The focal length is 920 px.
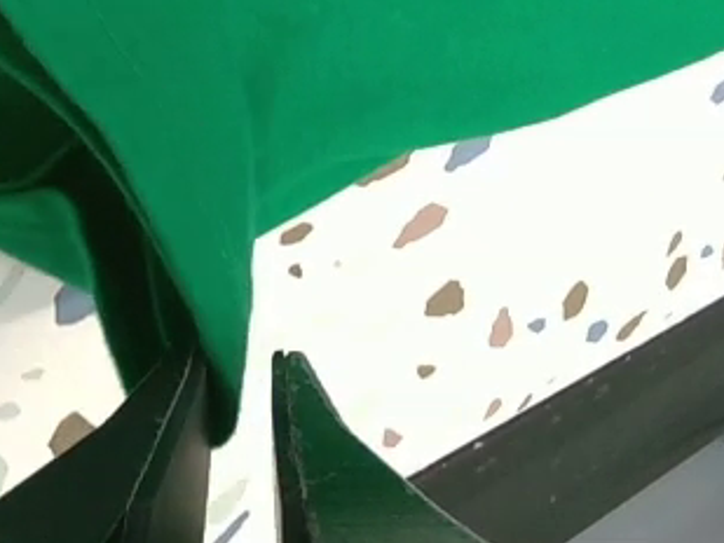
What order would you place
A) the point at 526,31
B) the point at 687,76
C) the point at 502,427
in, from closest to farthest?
the point at 526,31, the point at 687,76, the point at 502,427

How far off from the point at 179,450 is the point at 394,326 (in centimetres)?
18.8

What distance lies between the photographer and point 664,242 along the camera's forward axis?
37.9 cm

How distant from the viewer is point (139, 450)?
9.7 centimetres

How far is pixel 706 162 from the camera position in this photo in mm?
366

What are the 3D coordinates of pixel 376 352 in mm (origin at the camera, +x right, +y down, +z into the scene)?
(4, 25, 290)

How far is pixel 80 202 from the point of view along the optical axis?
0.170m

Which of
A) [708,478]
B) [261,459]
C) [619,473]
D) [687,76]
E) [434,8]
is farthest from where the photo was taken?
[708,478]

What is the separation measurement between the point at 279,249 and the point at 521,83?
7.7 centimetres

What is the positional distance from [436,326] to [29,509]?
0.230 meters

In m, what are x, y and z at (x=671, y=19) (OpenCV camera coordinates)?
(0.091, -0.075, 0.273)

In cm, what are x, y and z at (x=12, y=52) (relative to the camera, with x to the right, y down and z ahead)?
(-5.5, -3.5, 13.9)

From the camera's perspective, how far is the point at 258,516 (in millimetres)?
296

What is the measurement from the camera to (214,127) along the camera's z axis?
0.170 m

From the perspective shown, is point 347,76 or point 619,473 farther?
point 619,473

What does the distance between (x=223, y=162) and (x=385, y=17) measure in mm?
60

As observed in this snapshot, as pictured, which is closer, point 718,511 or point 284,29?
point 284,29

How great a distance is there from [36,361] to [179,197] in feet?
0.251

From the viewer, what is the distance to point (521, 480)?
1.316 feet

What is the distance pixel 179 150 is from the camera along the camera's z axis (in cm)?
15.7

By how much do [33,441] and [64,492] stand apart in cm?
14.4

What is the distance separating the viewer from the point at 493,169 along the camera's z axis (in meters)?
0.278

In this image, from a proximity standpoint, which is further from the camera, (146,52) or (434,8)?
(434,8)
